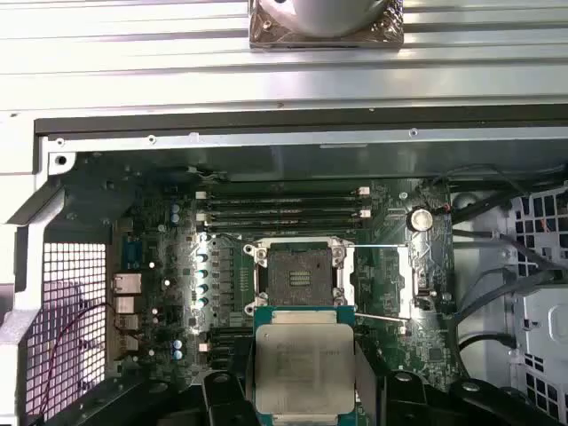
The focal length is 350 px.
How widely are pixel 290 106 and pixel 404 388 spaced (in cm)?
30.6

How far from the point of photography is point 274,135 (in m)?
0.185

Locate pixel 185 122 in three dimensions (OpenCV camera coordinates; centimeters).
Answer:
(-5.1, -5.0, 18.6)

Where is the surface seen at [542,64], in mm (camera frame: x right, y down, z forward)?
(266, -156, 356)

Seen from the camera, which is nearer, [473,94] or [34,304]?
[34,304]

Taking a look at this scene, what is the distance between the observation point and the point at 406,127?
0.184 m

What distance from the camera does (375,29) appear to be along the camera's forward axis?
355 mm

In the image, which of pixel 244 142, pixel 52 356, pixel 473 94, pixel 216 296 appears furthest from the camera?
pixel 473 94

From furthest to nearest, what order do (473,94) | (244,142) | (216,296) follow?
1. (473,94)
2. (216,296)
3. (244,142)

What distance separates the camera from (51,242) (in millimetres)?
229

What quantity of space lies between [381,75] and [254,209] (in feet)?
0.631

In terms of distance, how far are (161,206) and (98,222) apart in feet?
0.251

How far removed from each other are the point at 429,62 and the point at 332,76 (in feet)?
0.332

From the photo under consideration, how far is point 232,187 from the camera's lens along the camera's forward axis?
0.333m

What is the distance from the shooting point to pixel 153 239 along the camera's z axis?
0.332m

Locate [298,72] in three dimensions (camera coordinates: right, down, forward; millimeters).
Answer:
(18, -151, 367)

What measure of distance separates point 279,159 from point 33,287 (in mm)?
176

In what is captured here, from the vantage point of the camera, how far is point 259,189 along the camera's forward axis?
33.3cm

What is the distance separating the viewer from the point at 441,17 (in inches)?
14.41

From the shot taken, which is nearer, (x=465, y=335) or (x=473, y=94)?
(x=465, y=335)

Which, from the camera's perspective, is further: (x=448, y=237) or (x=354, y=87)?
(x=354, y=87)

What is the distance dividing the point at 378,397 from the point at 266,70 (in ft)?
1.097

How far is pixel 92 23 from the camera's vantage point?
0.376 m
